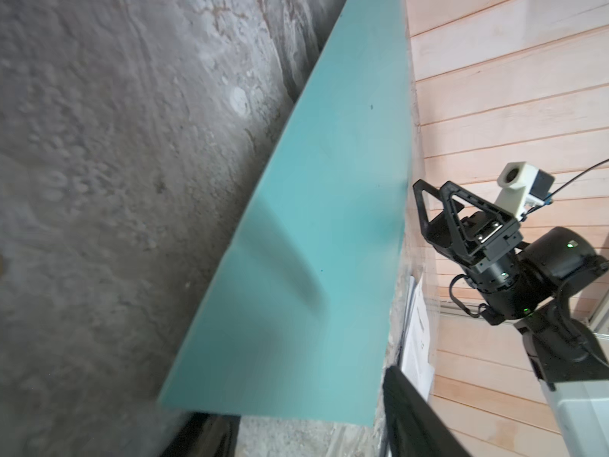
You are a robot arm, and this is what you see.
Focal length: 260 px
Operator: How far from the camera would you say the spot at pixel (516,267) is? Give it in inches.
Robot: 12.6
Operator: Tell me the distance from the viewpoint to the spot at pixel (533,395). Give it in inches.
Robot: 25.7
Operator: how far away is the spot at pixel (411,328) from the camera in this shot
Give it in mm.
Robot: 381
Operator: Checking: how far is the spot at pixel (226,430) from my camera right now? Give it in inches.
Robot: 3.0
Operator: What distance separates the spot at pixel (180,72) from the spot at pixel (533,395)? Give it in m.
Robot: 0.984
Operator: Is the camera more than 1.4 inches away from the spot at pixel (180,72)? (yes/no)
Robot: yes
